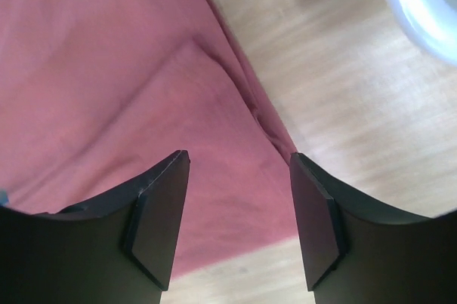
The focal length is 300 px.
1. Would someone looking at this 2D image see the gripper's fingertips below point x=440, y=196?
no
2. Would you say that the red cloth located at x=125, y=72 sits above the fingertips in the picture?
yes
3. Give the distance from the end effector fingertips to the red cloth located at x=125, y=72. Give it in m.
0.129 m
